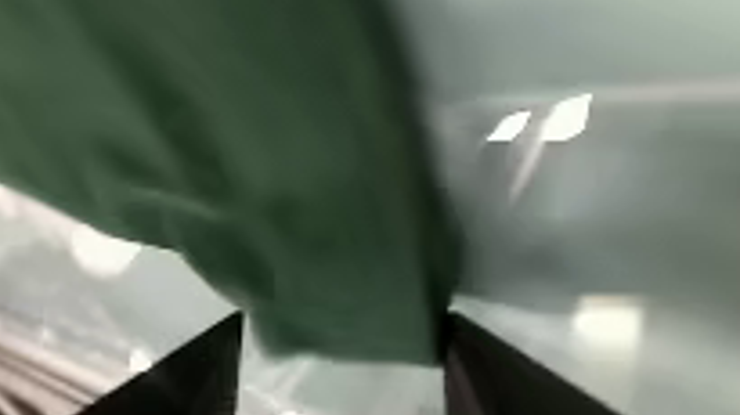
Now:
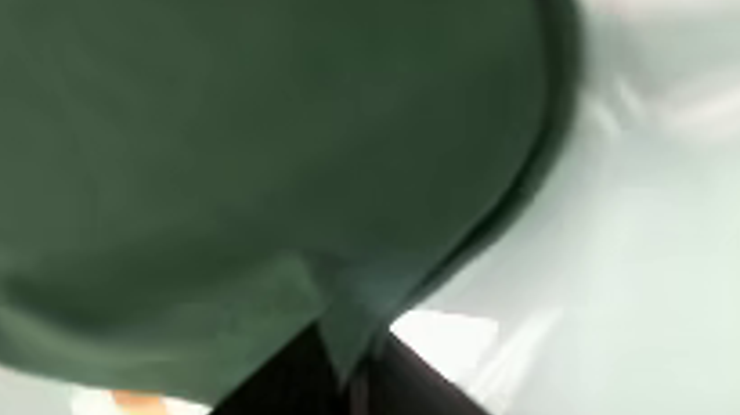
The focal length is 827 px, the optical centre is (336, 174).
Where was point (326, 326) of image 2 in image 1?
on the gripper
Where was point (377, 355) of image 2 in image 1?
on the gripper
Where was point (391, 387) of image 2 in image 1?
on the gripper
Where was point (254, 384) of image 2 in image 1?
on the gripper
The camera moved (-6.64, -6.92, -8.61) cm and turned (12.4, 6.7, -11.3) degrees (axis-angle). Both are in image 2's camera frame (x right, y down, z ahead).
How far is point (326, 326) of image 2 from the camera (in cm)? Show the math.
Match in image 1: it moves with the camera, so can't triangulate
Estimated depth ≈ 18.5 cm
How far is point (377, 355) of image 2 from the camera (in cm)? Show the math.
Match in image 1: it moves with the camera, so can't triangulate
Estimated depth ≈ 16.5 cm
